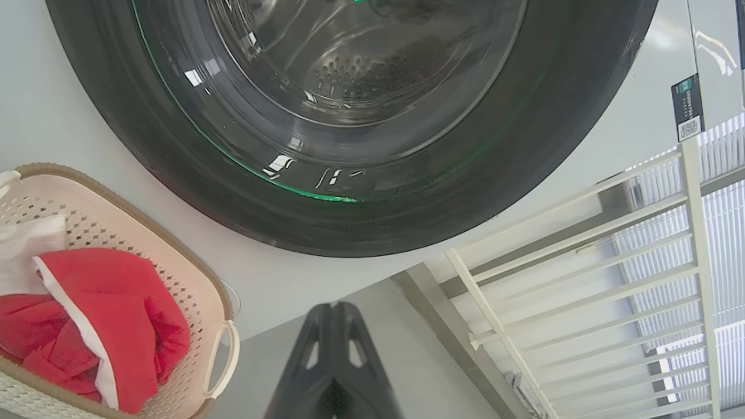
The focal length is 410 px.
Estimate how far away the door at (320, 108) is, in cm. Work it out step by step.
Physical span: about 44.9 cm
Edge pixels: (97, 108), (606, 108)
Span in the image = 606 - 97 = 509 px
Depth = focal length * physical span / span in the image = 410 * 44.9 / 509 = 36.2 cm
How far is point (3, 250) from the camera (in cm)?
41.5
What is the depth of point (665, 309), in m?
1.665
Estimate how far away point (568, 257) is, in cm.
159.1
